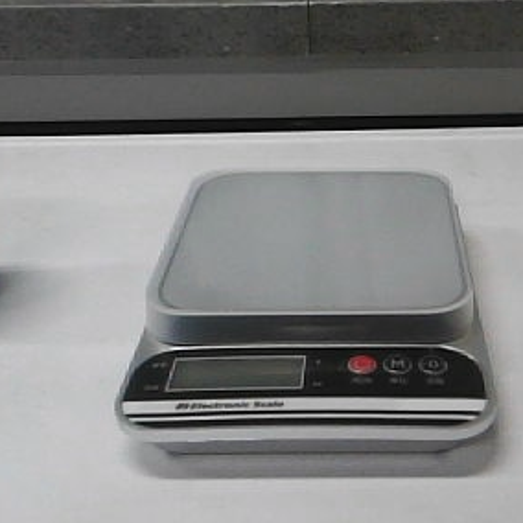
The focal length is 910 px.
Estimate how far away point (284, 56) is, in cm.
64.6
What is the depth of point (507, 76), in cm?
66.2
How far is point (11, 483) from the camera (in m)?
0.335
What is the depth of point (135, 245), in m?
0.507
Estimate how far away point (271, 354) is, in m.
0.376
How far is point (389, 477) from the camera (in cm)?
33.8
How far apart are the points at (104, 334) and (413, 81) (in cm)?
32.5
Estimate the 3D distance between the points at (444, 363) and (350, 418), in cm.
4.9
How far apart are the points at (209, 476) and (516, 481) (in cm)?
11.4
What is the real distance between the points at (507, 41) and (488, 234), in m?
0.181
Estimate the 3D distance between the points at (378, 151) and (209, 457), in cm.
31.8
